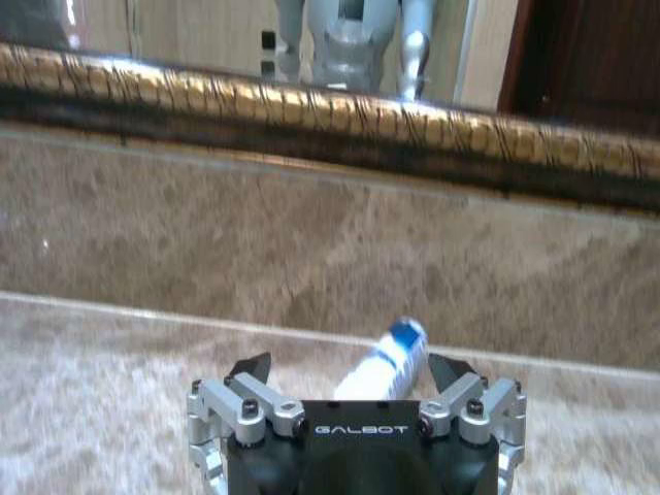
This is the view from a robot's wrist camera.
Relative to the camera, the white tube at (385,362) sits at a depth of 26.1 centimeters.
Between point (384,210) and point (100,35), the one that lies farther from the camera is point (100,35).
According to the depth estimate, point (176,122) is 28.6 centimeters from the camera.
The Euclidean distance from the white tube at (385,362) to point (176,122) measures 22.9 centimeters.
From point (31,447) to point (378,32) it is 106.9 centimeters.
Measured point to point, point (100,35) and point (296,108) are 192.2 centimeters apart.
